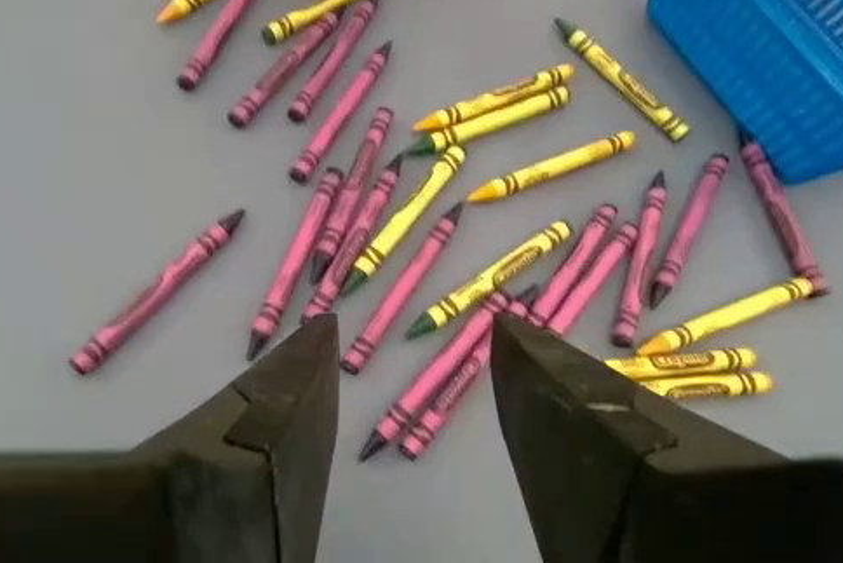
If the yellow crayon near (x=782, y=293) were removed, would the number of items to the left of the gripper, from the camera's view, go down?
No

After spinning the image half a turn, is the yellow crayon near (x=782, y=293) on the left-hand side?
Yes

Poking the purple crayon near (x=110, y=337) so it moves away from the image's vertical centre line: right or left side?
Right

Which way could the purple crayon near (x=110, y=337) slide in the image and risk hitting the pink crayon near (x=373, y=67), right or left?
Right

